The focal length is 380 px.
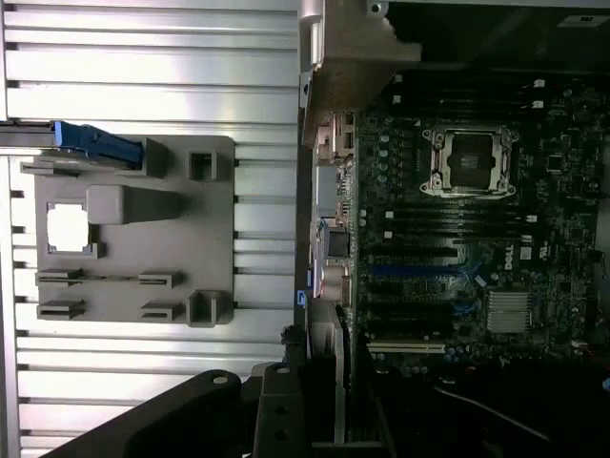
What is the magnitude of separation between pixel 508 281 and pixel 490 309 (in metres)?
0.037

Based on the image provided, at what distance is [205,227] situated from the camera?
1.352ft

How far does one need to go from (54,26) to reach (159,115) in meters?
0.149

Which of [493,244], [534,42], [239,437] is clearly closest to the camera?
[239,437]

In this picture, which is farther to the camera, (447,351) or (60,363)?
(60,363)

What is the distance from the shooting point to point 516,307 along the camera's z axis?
39.9cm

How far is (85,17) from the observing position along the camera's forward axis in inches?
15.83

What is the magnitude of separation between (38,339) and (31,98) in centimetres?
27.2

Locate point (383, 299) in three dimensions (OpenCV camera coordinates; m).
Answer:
(0.086, 0.070, 0.405)

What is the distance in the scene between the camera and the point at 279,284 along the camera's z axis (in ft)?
1.381

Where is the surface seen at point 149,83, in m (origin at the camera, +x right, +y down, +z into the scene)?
(-0.169, -0.164, 0.406)

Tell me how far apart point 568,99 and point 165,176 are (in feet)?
1.427

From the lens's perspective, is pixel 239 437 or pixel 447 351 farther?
pixel 447 351

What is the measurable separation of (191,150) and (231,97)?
83 millimetres

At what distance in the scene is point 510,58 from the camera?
352 millimetres

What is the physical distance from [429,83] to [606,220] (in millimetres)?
249

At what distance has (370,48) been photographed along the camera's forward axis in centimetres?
8.6

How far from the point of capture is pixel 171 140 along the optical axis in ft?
1.330

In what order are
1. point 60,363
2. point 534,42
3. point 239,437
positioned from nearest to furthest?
point 239,437
point 534,42
point 60,363

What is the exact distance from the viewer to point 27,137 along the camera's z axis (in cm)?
25.8

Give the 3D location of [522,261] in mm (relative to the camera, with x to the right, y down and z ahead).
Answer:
(236, 30, 402)

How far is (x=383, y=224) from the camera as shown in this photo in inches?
15.57

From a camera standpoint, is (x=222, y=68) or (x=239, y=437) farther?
(x=222, y=68)
